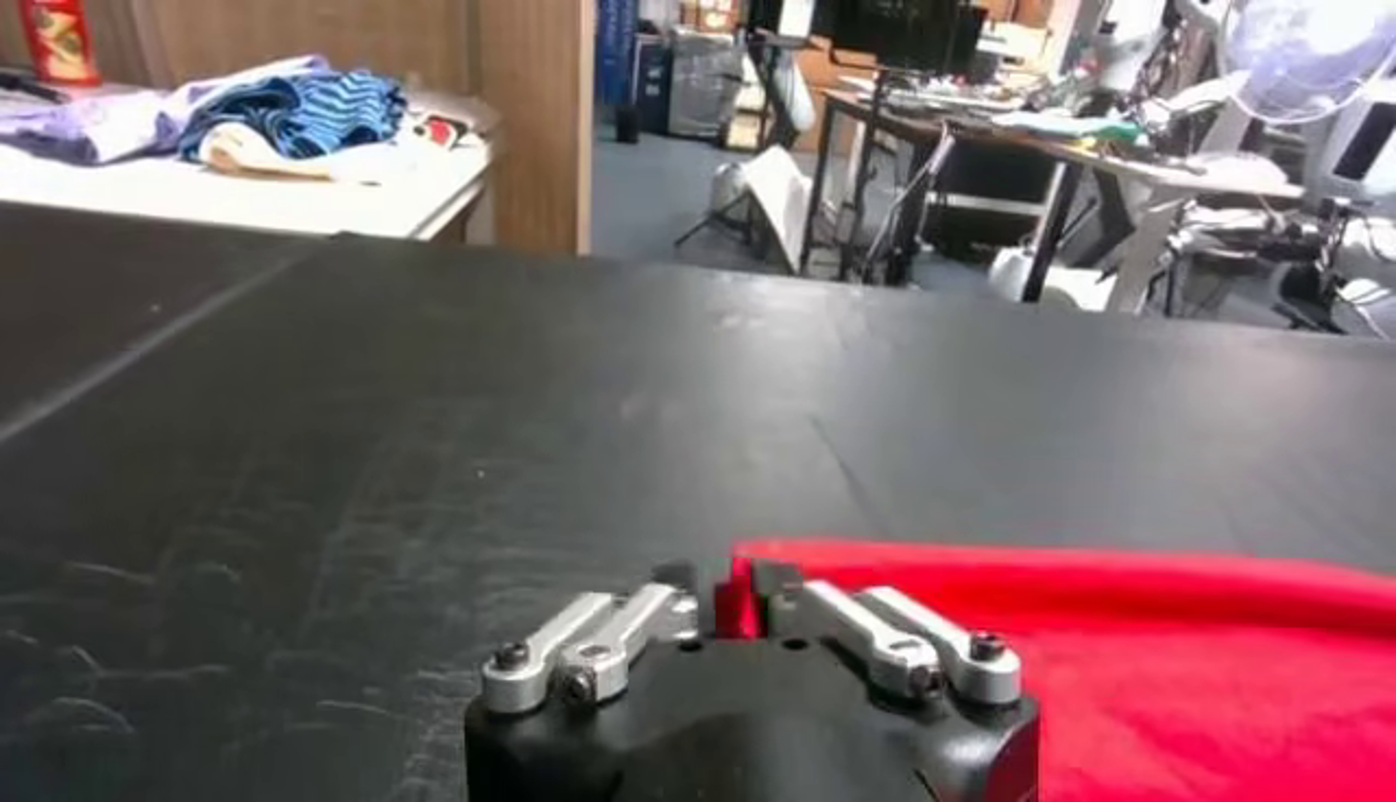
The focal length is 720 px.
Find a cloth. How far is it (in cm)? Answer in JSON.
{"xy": [321, 112], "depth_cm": 70.9}
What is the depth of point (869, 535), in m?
0.292
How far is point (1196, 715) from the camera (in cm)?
21.0
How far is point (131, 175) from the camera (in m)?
0.612
